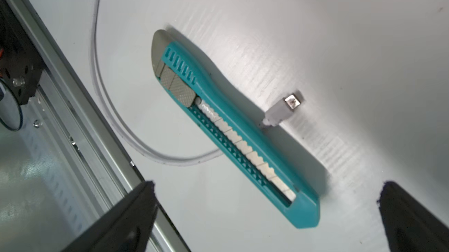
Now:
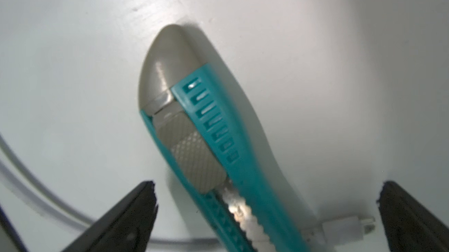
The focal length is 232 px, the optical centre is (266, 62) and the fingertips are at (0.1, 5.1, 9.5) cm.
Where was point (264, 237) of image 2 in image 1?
[228, 127]
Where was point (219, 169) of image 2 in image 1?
[191, 92]
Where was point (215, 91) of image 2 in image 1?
[179, 51]
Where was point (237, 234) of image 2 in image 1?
[213, 128]
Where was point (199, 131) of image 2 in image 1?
[176, 74]
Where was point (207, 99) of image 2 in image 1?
[176, 56]
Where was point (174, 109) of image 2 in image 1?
[166, 68]
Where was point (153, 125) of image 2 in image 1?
[161, 80]
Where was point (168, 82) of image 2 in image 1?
[160, 56]
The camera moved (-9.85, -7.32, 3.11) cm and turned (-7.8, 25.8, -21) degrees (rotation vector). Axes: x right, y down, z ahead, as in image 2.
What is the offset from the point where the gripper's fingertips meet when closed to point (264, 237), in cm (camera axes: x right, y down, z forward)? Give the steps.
In image 1: (228, 127)
Lens distortion: small
With the camera's turn undone = (228, 127) rotated by (7.8, -25.8, 21) degrees = (87, 62)
Shift in x = 87 - 264 = -177 px
Pixels from centre = 87 - 266 = -179 px
Depth = (focal length * move right - pixels from centre * move ahead) / shift = (232 * (-9.85) - (-179) * 3.11) / (-177) = (-2285.2 - (-556.69)) / (-177) = -1728.51 / (-177) = 9.8 cm
Right of the camera: about -0.1 cm
Down from the camera: about 6.9 cm
From the fingertips = (right, down, depth) - fingertips = (-0.1, 6.9, 9.8) - (0.1, 5.1, 9.5) = (-0.2, 1.8, 0.3) cm
Between the fingers? maybe
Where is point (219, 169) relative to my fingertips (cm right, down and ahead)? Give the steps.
In image 1: (191, 92)
Lens distortion: small
With the camera's turn undone = (191, 92) rotated by (7.8, -25.8, 21) degrees = (45, 3)
Shift in x = 45 - 219 = -174 px
Pixels from centre = 45 - 266 = -221 px
Depth = (focal length * move right - pixels from centre * move ahead) / shift = (232 * (-9.85) - (-221) * 3.11) / (-174) = (-2285.2 - (-687.31)) / (-174) = -1597.89 / (-174) = 9.2 cm
Right of the camera: about -1.9 cm
Down from the camera: about 4.0 cm
From the fingertips = (right, down, depth) - fingertips = (-1.9, 4.0, 9.2) - (0.1, 5.1, 9.5) = (-2.0, -1.1, -0.3) cm
Between the fingers? maybe
